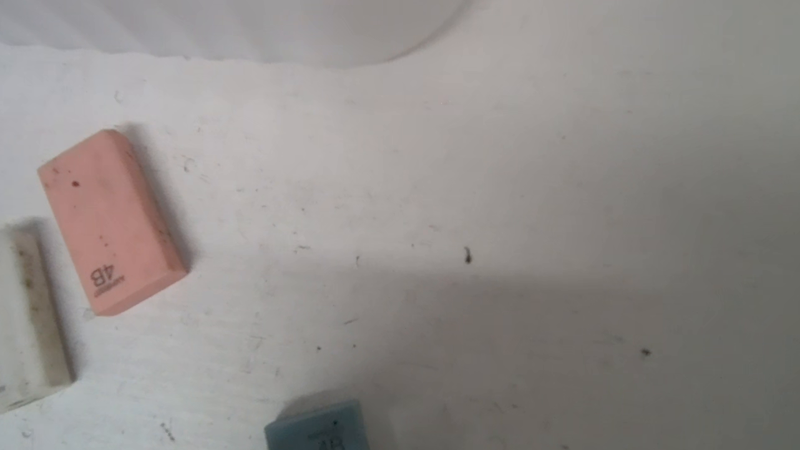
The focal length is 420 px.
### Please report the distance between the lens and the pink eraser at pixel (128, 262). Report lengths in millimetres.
about 115mm

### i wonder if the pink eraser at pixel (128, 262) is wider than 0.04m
no

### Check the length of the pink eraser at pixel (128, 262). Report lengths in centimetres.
about 4.5cm

